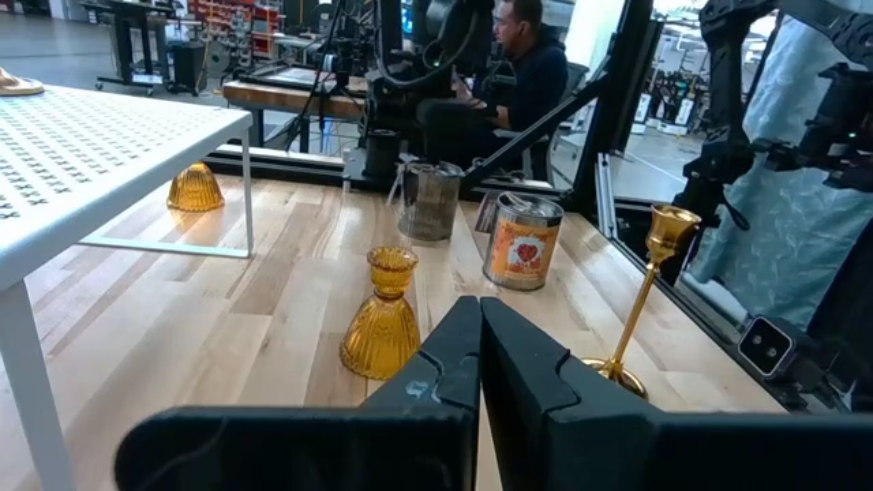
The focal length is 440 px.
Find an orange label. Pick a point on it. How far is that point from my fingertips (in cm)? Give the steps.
Where the fingertips would meet: pixel (480, 326), depth ≈ 11.0 cm
Orange label: pixel (523, 250), depth ≈ 49.1 cm
Forward = object depth − fingertip depth = 49.1 − 11.0 = 38.1 cm
Right of the fingertips ≈ 8.2 cm
Down from the fingertips ≈ -1.8 cm
Distance = √(forward² + right² + down²) = √(38.1² + 8.2² + (-1.8)²) = 39.0 cm
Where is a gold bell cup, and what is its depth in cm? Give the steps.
Location: (195, 191)
Edge pixels: (166, 200), (216, 182)
Size in the image = √((216 − 166)² + (200 − 182)²) = 53 px
True size ≈ 6.7 cm
Depth = focal length × true size ÷ size in the image = 440 × 6.7 ÷ 53 = 55.6 cm
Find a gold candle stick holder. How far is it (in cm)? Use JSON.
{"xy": [674, 222], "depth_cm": 30.0}
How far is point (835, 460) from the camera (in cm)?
3.6
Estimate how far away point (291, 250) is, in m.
0.519
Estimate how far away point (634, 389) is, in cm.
37.1
